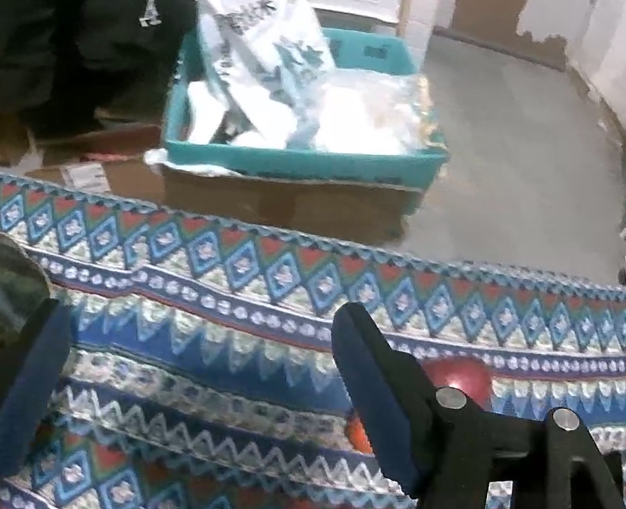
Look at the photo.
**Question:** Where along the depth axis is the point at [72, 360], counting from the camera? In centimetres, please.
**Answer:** Close to 30.5 centimetres.

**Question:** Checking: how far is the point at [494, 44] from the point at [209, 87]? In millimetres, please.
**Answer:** 1385 millimetres

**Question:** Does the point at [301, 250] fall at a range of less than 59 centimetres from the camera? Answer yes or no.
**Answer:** yes

